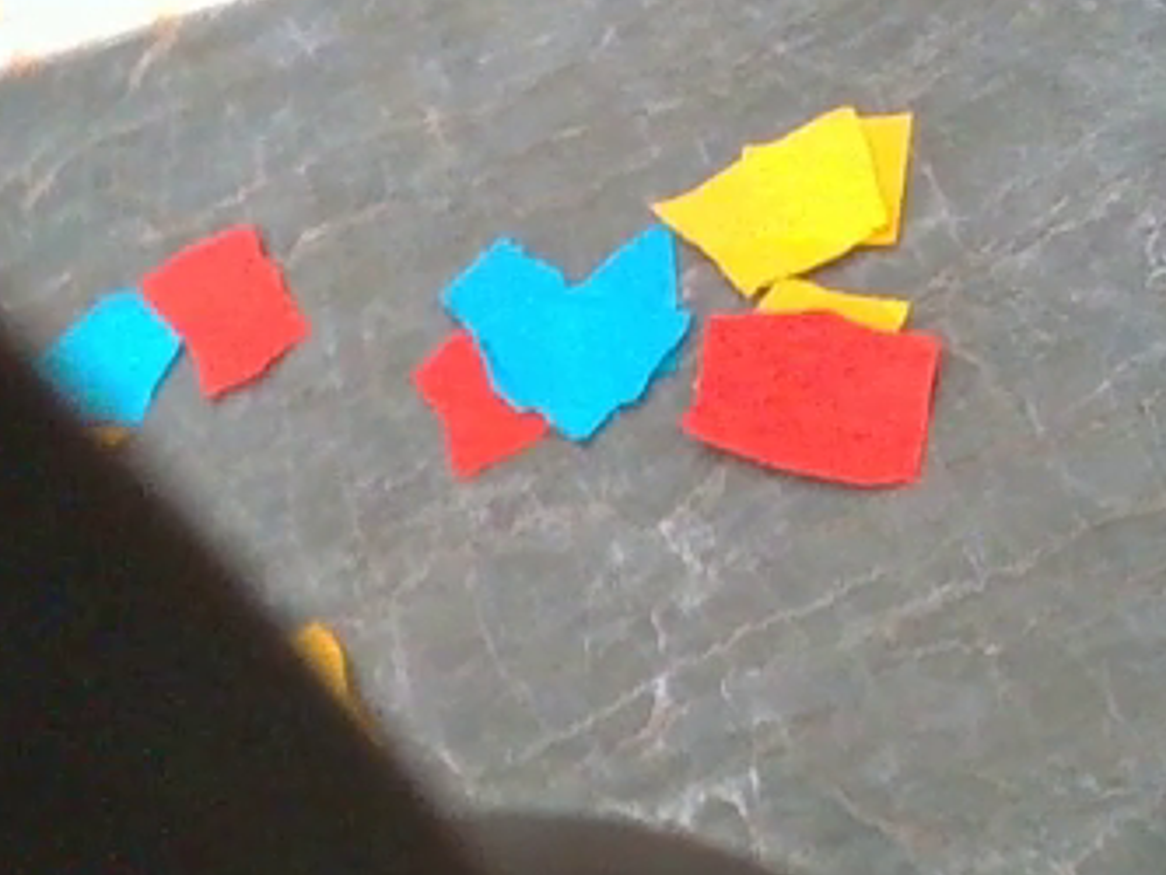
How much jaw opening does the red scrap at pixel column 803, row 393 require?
Approx. 62mm.
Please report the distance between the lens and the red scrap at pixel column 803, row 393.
Approx. 356mm.
